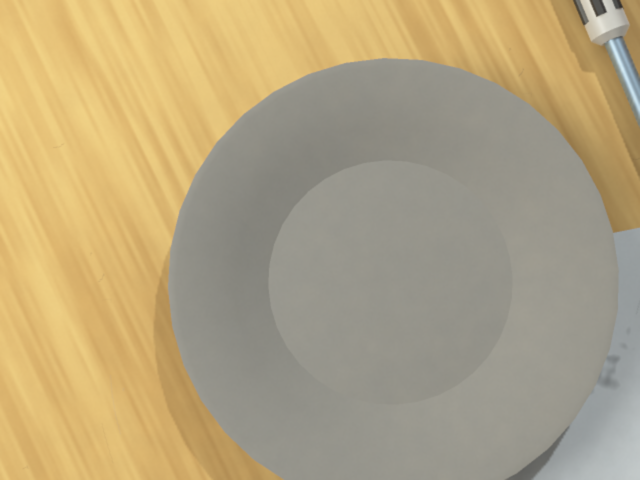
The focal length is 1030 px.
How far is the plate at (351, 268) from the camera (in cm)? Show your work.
True size ≈ 17.1 cm
Endpoints: (169, 268), (617, 268)
Apparent size = 617 − 169 = 448 px
Distance from the camera = focal length × true size ÷ apparent size = 1030 × 17.1 ÷ 448 = 39.3 cm
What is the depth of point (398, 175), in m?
0.414
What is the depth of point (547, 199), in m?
0.403
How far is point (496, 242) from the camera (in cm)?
41.1
